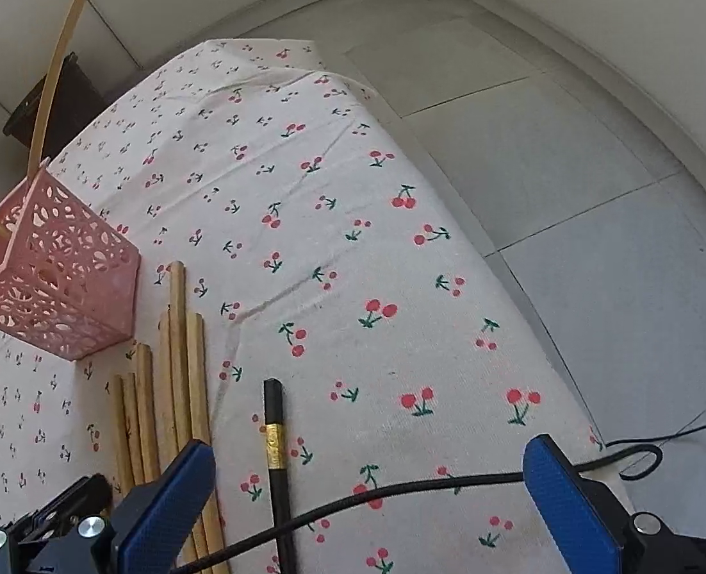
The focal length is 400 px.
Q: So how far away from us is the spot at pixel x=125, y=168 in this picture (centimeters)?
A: The spot at pixel x=125, y=168 sits about 29.7 centimeters away.
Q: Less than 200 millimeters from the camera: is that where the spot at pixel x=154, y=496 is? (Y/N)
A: Y
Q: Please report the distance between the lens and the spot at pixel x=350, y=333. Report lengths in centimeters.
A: Depth: 18.0 centimeters.
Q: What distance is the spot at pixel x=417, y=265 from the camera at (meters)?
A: The depth is 0.186 meters.
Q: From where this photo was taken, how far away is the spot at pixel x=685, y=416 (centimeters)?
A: The camera is 31.4 centimeters from the spot at pixel x=685, y=416.
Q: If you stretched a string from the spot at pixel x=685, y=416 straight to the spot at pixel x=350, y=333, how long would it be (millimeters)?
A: roughly 420 millimeters
